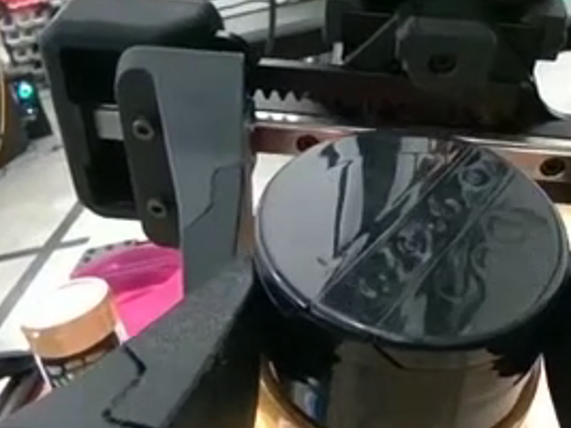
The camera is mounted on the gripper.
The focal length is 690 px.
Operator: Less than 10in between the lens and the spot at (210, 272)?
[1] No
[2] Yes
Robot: 2
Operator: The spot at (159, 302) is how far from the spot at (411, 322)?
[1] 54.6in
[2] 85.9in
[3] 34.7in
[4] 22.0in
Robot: 4
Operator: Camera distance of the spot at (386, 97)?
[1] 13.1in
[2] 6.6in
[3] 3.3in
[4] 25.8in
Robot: 2
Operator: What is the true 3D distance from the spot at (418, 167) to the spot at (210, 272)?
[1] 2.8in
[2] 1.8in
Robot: 2
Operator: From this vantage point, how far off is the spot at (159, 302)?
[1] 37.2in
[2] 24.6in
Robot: 2
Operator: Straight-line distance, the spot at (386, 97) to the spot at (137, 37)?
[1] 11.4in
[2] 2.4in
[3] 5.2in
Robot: 2
